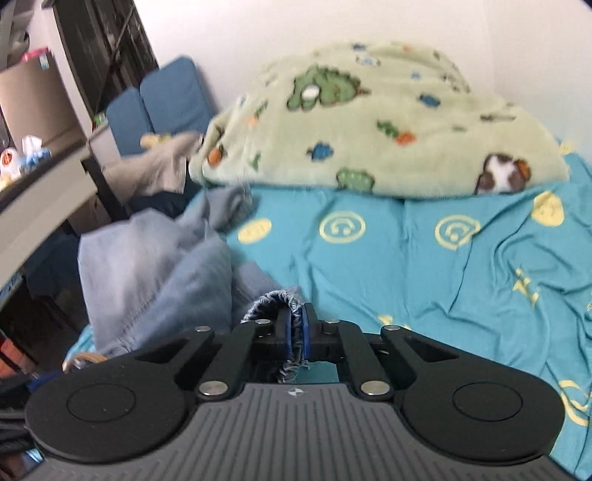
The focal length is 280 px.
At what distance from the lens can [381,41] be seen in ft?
2.504

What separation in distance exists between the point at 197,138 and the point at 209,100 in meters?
0.238

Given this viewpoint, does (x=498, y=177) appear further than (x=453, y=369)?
Yes

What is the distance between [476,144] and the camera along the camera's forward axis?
364 mm

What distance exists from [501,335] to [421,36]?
104.4 centimetres

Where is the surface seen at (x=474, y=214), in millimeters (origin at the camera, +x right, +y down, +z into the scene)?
(253, -40, 334)

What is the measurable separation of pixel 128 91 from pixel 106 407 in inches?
59.28

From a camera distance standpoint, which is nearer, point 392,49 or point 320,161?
point 320,161

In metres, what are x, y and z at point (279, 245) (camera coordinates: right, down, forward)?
(-0.027, 0.004, 0.418)

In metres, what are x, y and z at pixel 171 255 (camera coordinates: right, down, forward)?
(-0.158, 0.016, 0.322)

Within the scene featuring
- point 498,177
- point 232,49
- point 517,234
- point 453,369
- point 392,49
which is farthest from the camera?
point 232,49

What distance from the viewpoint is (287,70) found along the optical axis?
2.133 ft

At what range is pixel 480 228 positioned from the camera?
0.307m

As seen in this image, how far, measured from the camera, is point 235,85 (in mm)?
1043

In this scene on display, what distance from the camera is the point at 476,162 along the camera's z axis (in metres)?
0.356

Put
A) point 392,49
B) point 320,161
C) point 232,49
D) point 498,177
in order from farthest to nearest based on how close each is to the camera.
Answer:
point 232,49 → point 392,49 → point 320,161 → point 498,177

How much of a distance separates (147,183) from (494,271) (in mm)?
1039

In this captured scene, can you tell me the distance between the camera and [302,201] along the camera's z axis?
49.5 cm

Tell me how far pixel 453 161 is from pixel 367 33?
2.523ft

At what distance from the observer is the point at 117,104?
109.5cm

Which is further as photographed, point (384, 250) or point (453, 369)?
point (384, 250)

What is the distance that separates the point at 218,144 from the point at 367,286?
551mm

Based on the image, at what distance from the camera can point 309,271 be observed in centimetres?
34.6
